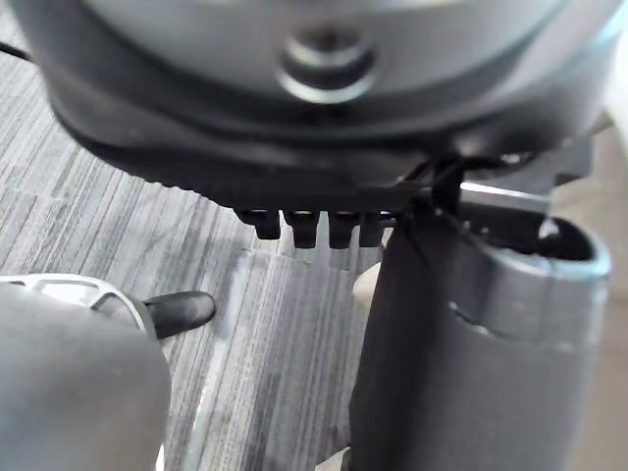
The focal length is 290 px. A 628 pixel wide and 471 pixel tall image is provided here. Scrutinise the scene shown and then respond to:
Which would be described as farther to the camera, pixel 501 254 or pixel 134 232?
pixel 134 232

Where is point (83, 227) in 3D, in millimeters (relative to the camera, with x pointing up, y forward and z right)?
(45, 560, -464)

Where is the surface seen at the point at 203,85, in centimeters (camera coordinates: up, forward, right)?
(2.6, 4.6, -1.9)

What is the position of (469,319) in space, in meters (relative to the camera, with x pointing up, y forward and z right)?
(-0.011, 0.049, 0.024)

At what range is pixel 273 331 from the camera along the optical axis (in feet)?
2.004

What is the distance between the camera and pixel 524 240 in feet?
0.181

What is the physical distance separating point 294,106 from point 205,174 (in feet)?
0.082

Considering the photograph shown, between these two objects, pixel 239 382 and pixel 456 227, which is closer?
pixel 456 227

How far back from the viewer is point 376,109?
0.047 m

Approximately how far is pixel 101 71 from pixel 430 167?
0.057m

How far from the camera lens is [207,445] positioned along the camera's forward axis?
53.0cm

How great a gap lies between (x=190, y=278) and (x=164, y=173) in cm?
58.3

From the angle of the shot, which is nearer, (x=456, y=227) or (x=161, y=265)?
(x=456, y=227)

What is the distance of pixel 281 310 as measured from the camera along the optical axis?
2.058ft

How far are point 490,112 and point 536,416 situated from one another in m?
0.050

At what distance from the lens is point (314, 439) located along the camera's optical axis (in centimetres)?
58.3

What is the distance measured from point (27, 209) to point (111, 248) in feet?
0.541

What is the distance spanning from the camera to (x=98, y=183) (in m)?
0.591

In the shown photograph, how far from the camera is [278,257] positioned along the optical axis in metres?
0.657

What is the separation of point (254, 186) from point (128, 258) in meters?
0.619

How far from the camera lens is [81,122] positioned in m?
0.052
